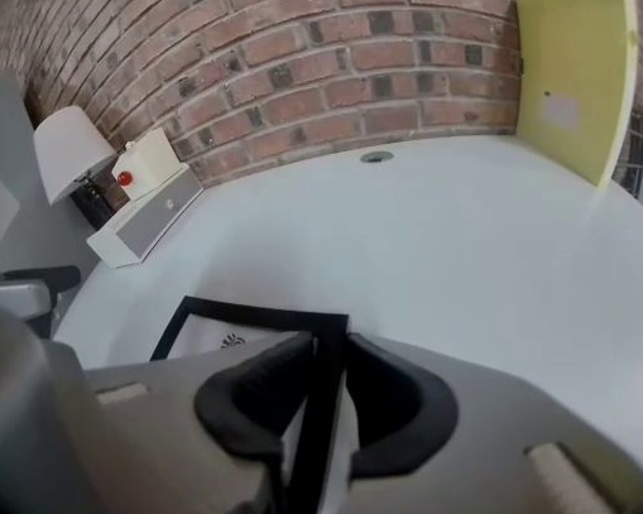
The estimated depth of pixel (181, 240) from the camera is twenty-seven centimetres.
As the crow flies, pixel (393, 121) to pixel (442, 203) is twenty-four centimetres.
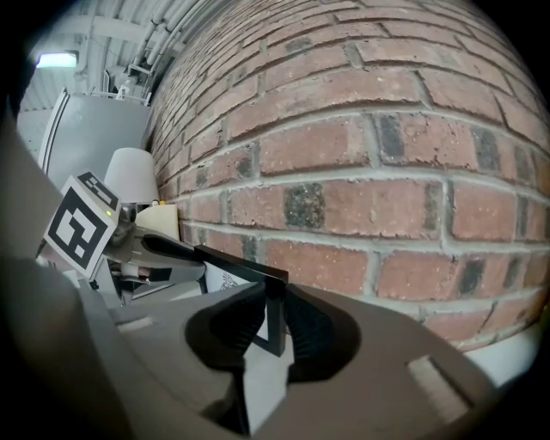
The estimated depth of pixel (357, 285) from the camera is ten centimetres.
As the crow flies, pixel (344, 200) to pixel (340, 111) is eight centimetres.
